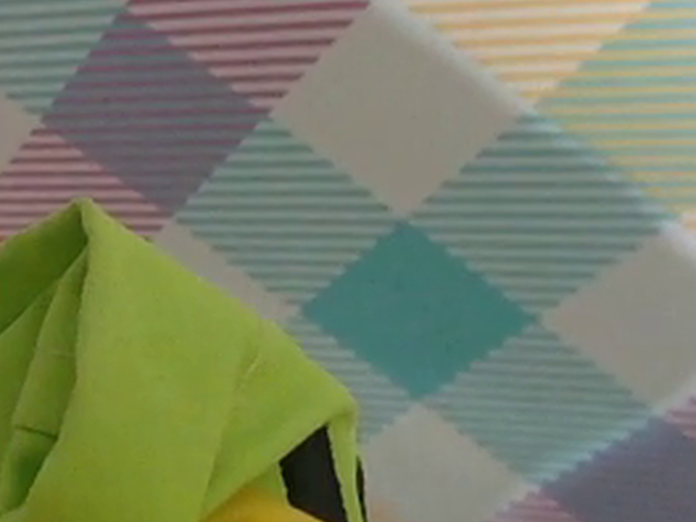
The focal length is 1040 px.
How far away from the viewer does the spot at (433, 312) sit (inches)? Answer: roughly 22.3 in
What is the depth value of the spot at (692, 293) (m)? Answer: roughly 0.536 m
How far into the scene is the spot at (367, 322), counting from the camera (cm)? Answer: roughly 57.5 cm
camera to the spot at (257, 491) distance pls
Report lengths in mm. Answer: roughly 88 mm
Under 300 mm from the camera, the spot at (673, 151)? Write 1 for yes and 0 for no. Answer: 0
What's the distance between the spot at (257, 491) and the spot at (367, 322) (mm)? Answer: roughly 488 mm
